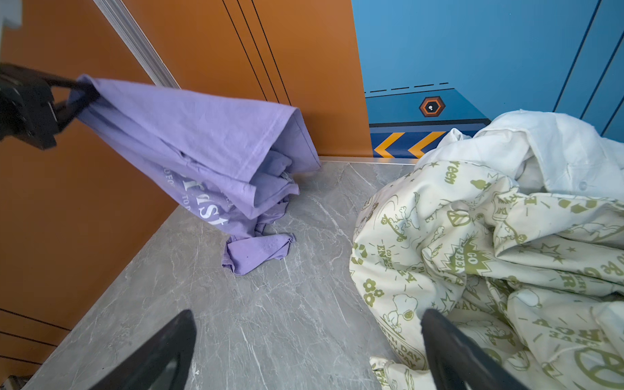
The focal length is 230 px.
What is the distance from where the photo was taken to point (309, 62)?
50.7 centimetres

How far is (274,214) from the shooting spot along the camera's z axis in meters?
0.556

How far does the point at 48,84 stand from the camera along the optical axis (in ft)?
0.831

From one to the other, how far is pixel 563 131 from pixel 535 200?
0.443 feet

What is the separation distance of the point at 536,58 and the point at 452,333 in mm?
481

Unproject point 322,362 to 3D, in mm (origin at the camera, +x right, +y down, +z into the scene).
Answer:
(15, 233, 345)

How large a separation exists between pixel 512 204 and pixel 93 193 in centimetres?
87.7

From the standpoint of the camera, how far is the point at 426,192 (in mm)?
281

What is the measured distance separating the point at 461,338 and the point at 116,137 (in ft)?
1.449

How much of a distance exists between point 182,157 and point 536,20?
0.550 m

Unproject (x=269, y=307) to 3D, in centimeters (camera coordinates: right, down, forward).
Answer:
(-8.0, 19.4, 42.5)

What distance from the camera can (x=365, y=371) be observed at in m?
0.321

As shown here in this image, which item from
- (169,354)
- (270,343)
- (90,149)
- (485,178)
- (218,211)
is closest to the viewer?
(169,354)

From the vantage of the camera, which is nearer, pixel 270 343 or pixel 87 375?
pixel 270 343

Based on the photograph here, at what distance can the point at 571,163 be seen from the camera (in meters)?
0.306

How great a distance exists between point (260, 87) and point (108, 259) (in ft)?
2.053

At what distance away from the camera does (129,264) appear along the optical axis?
2.036ft

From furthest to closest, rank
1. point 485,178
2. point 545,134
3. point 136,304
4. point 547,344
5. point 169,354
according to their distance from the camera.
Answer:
point 136,304
point 545,134
point 485,178
point 547,344
point 169,354

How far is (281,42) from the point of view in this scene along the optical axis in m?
0.501

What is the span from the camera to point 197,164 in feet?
1.122

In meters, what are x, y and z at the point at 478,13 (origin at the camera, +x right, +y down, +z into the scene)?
(0.254, -0.260, 0.347)

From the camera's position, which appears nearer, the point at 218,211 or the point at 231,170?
the point at 231,170

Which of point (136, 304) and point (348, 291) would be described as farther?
point (136, 304)
